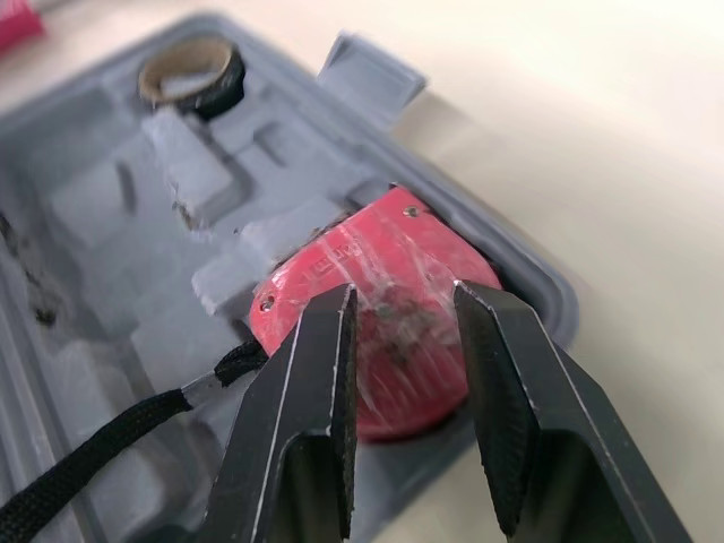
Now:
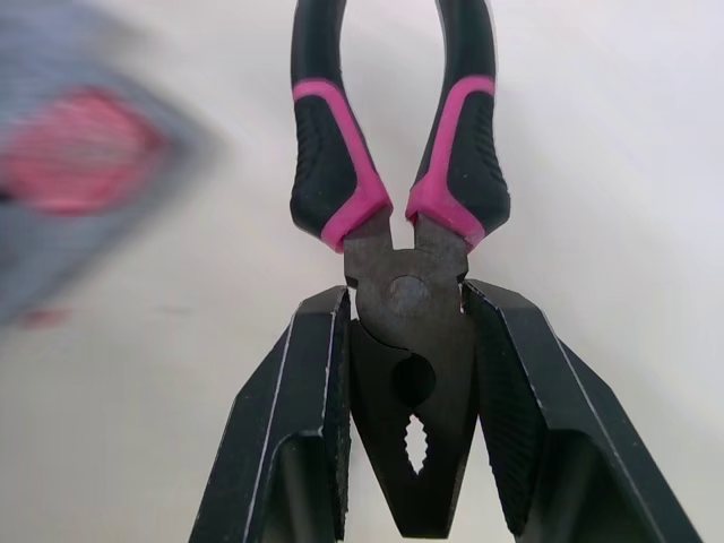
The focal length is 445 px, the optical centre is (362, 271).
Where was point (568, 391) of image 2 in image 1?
on the gripper
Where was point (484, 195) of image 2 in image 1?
moved
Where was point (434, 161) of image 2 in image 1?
moved
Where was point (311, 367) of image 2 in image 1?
on the gripper
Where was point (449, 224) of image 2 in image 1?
moved
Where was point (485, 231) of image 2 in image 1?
moved
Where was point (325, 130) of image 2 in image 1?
moved
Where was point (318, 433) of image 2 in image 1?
on the gripper
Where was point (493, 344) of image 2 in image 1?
on the gripper
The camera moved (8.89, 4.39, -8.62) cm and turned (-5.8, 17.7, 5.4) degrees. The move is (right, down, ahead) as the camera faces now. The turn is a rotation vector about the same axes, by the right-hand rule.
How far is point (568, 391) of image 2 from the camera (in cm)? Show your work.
Match in image 1: it moves with the camera, so can't triangulate
Depth by eye ~ 6.1 cm
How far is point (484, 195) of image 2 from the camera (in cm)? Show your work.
Match in image 1: it moved, so can't triangulate
Depth by eye ~ 9.2 cm
